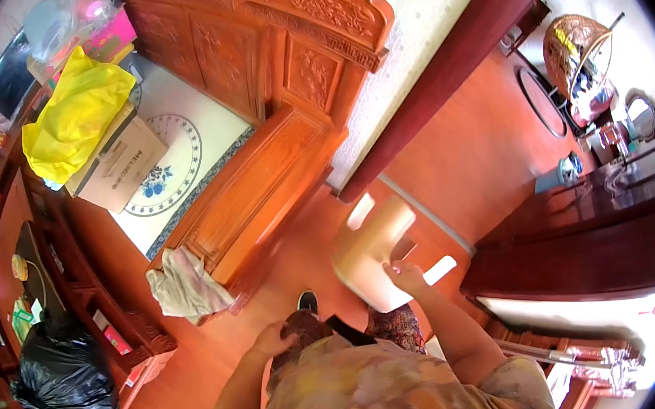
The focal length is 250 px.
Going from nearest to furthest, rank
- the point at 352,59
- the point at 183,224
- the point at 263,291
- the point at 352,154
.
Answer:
the point at 352,59 < the point at 183,224 < the point at 352,154 < the point at 263,291

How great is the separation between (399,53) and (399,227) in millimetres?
369

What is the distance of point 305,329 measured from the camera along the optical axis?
58.0cm

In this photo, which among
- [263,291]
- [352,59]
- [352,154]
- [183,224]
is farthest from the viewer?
[263,291]

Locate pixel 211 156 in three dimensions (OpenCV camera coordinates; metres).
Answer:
(-0.614, -0.259, 1.206)

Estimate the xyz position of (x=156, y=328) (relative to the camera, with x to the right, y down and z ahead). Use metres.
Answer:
(-0.877, 0.640, 0.938)

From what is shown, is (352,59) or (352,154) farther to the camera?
(352,154)

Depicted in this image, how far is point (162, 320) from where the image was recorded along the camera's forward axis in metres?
0.953

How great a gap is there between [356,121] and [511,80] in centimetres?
255.1

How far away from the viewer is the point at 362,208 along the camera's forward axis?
80.7 cm

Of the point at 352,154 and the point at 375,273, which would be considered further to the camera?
the point at 352,154

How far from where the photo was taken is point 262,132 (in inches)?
23.58

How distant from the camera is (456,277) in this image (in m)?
1.312

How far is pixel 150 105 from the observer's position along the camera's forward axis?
3.481 ft

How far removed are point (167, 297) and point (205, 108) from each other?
91.2cm

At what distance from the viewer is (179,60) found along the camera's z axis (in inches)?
27.71

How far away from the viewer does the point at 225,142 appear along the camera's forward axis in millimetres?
1080

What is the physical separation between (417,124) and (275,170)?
35.8 cm

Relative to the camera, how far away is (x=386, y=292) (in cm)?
57.0

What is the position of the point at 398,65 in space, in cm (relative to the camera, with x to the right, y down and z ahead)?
(15.0, -28.8, 44.4)

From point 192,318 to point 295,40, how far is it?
0.638 metres

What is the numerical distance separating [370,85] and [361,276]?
17.81 inches

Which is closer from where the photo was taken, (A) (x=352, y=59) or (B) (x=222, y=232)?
(A) (x=352, y=59)
